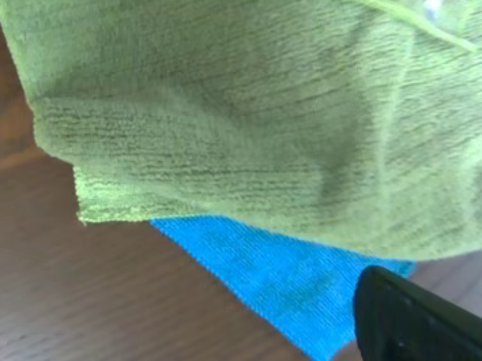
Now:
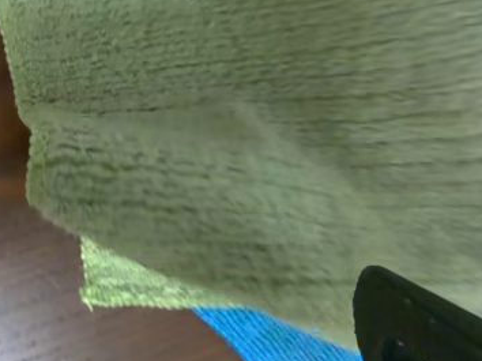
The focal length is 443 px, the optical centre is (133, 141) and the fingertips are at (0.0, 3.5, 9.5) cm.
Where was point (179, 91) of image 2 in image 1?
[125, 85]
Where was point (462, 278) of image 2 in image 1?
[301, 169]
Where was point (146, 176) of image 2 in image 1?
[96, 120]
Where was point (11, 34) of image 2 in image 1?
[20, 63]
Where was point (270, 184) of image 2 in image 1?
[171, 122]
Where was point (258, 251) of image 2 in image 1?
[166, 157]
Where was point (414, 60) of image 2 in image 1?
[255, 45]
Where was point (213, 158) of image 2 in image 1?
[135, 110]
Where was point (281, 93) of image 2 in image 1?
[188, 77]
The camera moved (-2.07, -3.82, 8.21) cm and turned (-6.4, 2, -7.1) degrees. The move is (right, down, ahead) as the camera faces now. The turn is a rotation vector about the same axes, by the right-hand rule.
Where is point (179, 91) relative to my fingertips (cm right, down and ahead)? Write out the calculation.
In image 1: (125, 85)
Lens distortion: small
With the camera's turn undone = (125, 85) rotated by (6.4, -2, 7.1) degrees = (119, 32)
Shift in x = 119 - 179 = -60 px
Pixels from centre = 119 - 133 = -14 px
Depth = (focal length * move right - pixels from centre * move ahead) / shift = (443 * (-2.07) - (-14) * 8.21) / (-60) = (-917.01 - (-114.94)) / (-60) = -802.07 / (-60) = 13.4 cm
Right of the camera = (x - centre x) * depth / focal length = (179 - 133) * 13.4 / 443 = 1.4 cm
Down from the camera = (y - centre y) * depth / focal length = (91 - 141) * 13.4 / 443 = -1.5 cm
Offset = (right, down, depth) - fingertips = (1.4, -1.5, 13.4) - (0.0, 3.5, 9.5) = (1.4, -5.0, 3.9) cm
Would the fingertips close on that exact spot? no
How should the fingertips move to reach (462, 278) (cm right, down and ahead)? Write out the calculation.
In image 1: (301, 169)
Lens distortion: small
With the camera's turn undone = (301, 169) rotated by (6.4, -2, 7.1) degrees = (281, 139)
Shift in x = 281 - 462 = -181 px
Pixels from centre = 281 - 133 = 148 px
Depth = (focal length * move right - pixels from centre * move ahead) / shift = (443 * (-2.07) - 148 * 8.21) / (-181) = (-917.01 - 1215.08) / (-181) = -2132.09 / (-181) = 11.8 cm
Right of the camera = (x - centre x) * depth / focal length = (462 - 133) * 11.8 / 443 = 8.8 cm
Down from the camera = (y - centre y) * depth / focal length = (278 - 141) * 11.8 / 443 = 3.6 cm
Offset = (right, down, depth) - fingertips = (8.8, 3.6, 11.8) - (0.0, 3.5, 9.5) = (8.8, 0.1, 2.3) cm
Would the fingertips close on that exact spot? no
